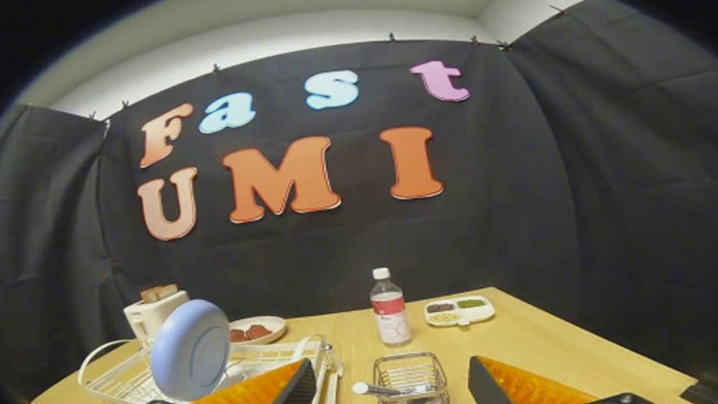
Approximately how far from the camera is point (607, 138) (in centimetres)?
68.8

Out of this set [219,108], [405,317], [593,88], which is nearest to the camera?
[405,317]

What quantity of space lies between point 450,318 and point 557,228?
0.568 m

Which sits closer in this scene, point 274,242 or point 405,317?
point 405,317

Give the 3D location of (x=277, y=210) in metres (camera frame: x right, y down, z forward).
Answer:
(-0.239, 0.023, 0.866)

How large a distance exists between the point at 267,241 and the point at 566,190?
3.234 ft

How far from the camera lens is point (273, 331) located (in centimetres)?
65.8

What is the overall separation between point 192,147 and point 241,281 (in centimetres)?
55.2

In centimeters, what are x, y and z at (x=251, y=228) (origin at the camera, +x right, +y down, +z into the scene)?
(-32.4, 7.9, 86.2)

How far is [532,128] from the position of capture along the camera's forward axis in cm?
89.0

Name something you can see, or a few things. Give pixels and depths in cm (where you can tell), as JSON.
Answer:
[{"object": "small metal mesh basket", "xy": [412, 391]}, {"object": "white divided snack tray", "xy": [458, 310], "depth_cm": 59.7}, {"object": "white wire dish rack", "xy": [120, 373]}, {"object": "wooden table", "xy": [575, 350], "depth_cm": 32.0}, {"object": "toaster", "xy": [153, 310], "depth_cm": 57.7}, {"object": "clear bottle", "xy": [388, 308]}]

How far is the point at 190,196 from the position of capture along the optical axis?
2.919 feet

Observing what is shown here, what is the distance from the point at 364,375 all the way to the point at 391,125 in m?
0.776

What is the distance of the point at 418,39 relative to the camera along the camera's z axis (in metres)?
0.969

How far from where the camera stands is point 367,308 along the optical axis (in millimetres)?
815

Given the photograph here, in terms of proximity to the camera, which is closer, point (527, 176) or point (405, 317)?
point (405, 317)

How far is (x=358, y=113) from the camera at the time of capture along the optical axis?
35.79 inches

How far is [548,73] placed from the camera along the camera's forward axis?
0.851m
